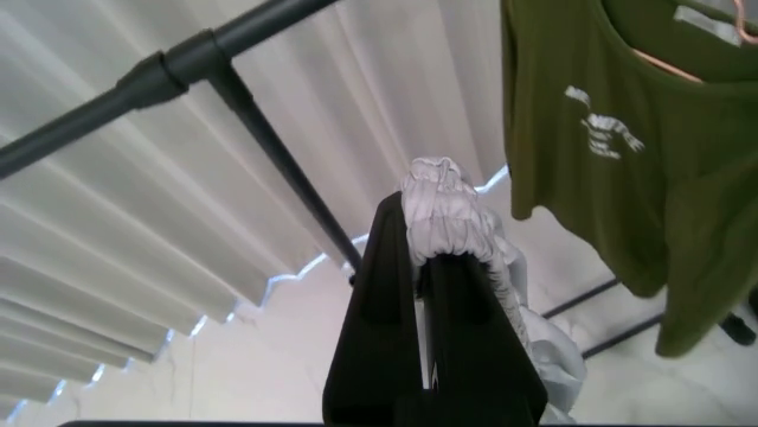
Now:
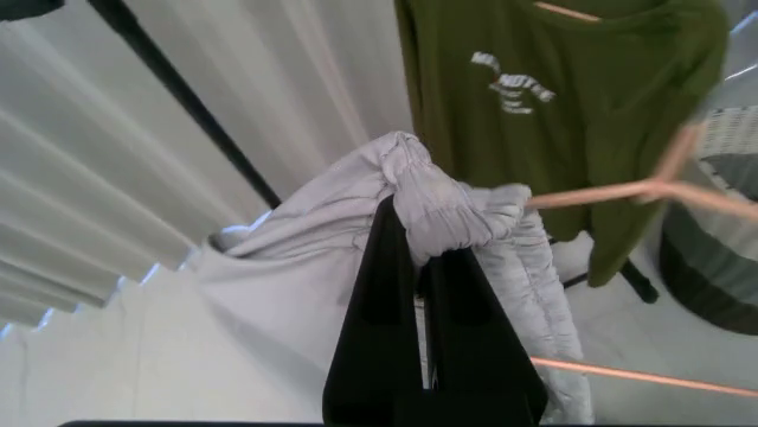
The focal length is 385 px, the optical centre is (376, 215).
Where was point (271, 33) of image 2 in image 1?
[321, 86]
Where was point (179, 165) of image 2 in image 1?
[229, 217]
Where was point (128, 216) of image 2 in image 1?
[179, 270]
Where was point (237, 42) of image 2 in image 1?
[288, 96]
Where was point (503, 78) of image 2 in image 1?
[593, 118]
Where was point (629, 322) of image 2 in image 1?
[724, 366]
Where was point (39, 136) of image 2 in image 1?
[101, 198]
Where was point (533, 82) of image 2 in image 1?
[623, 128]
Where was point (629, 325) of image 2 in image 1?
[725, 371]
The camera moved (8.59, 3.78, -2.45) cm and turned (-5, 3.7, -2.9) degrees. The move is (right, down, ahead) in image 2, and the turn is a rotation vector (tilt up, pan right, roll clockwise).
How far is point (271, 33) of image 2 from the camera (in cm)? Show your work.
In image 1: (321, 86)
Lens distortion: small
With the camera's turn undone = (321, 86) rotated by (5, -3.7, 2.9) degrees = (301, 42)
Disparity in x = 301 - 271 = 30 px
Pixels from centre = 301 - 376 = -75 px
Depth = (focal length * move right - pixels from centre * move ahead) / disparity = (385 * 8.59 - (-75) * (-2.45)) / 30 = (3307.15 - 183.75) / 30 = 3123.4 / 30 = 104.1 cm
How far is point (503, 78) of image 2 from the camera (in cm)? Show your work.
In image 1: (593, 118)
Lens distortion: small
With the camera's turn undone = (593, 118) rotated by (5, -3.7, 2.9) degrees = (572, 96)
Disparity in x = 572 - 503 = 69 px
Pixels from centre = 572 - 376 = 196 px
Depth = (focal length * move right - pixels from centre * move ahead) / disparity = (385 * 8.59 - 196 * (-2.45)) / 69 = (3307.15 - (-480.2)) / 69 = 3787.35 / 69 = 54.9 cm
